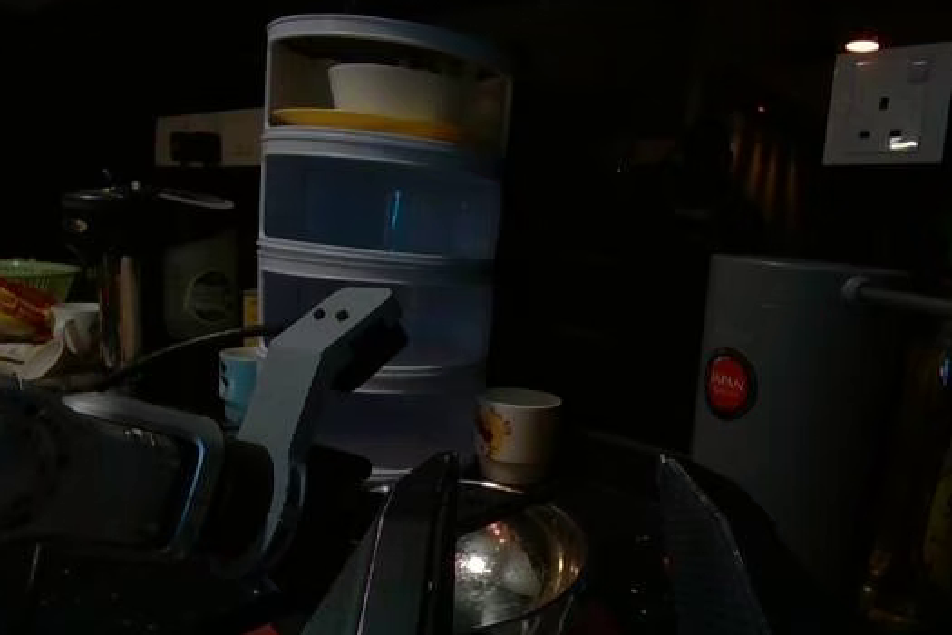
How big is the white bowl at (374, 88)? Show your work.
True size ≈ 10.4 cm
Opposite edges: (331, 83), (453, 99)
Apparent size = √((453 − 331)² + (99 − 83)²) = 123 px
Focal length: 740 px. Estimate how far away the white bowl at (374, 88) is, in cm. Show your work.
Depth = focal length × true size ÷ apparent size = 740 × 10.4 ÷ 123 = 62.6 cm
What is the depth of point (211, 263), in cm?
82.5
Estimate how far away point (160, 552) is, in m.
0.28
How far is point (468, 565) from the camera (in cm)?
40.9
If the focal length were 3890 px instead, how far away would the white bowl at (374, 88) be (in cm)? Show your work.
Depth = focal length × true size ÷ apparent size = 3890 × 10.4 ÷ 123 = 328.9 cm
